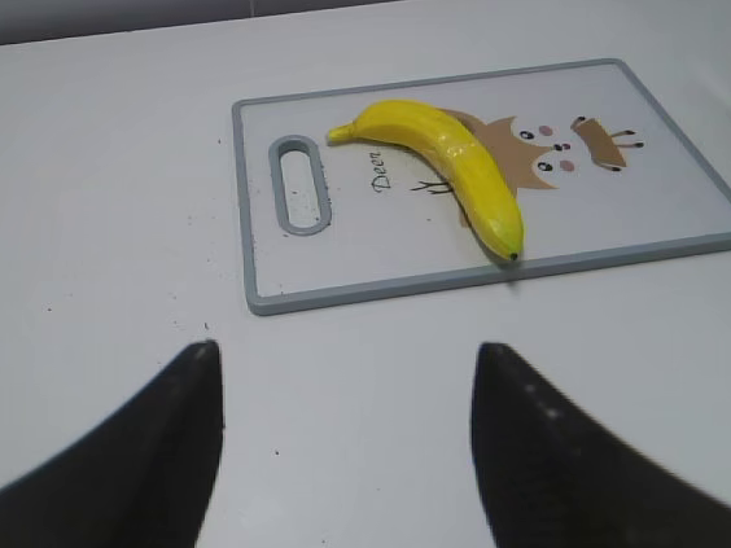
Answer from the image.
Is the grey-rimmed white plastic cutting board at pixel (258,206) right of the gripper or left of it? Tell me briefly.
My answer: left.

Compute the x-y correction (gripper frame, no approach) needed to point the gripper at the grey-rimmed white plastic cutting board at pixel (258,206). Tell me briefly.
Shift 6.3 cm to the left and 8.7 cm down.

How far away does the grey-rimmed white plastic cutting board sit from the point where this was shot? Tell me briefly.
Roughly 48.3 cm from the viewpoint.

